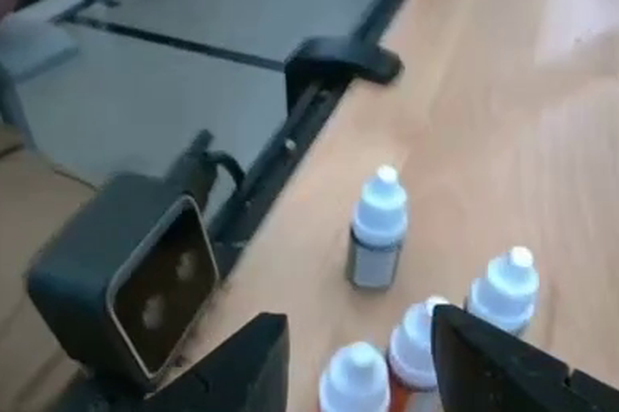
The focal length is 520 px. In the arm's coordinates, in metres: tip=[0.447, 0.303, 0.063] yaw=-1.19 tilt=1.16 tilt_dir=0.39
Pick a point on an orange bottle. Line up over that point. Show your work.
Orange bottle: pixel (353, 406)
Going straight down, the gripper lands at: (359, 366)
Offset right in the picture ≈ -0.001 m
Offset up in the picture ≈ -0.006 m
Picture right, in the arm's axes = (cos(yaw), sin(yaw)) = (cos(-1.19), sin(-1.19)) = (0.372, -0.928)
Picture up, in the arm's axes = (-sin(yaw), cos(yaw)) = (0.928, 0.372)
Move = offset right · picture right + offset up · picture up = -0.001 · (0.372, -0.928) + (-0.006) · (0.928, 0.372) = (-0.006, -0.001) m
New position = tip + move = (0.447, 0.303) + (-0.006, -0.001) = (0.441, 0.302) m
Distance to move = √((-0.006)² + (-0.001)²) = 0.006 m
Lined up before the move (within 0.02 m)? 0.006 < 0.02, so yes
